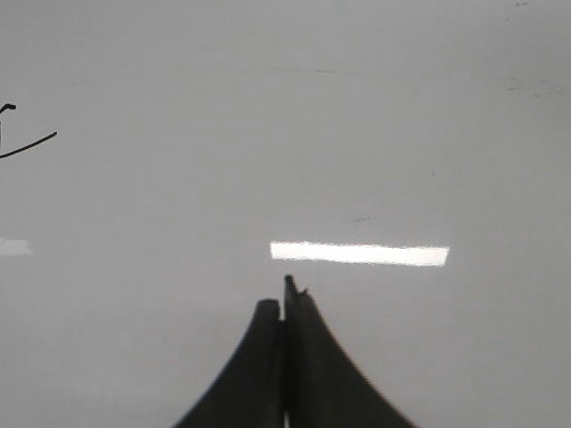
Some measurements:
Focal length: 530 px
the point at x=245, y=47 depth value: 35.1 centimeters
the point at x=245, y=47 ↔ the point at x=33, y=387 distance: 25.2 centimeters
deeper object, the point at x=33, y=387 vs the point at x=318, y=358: the point at x=33, y=387
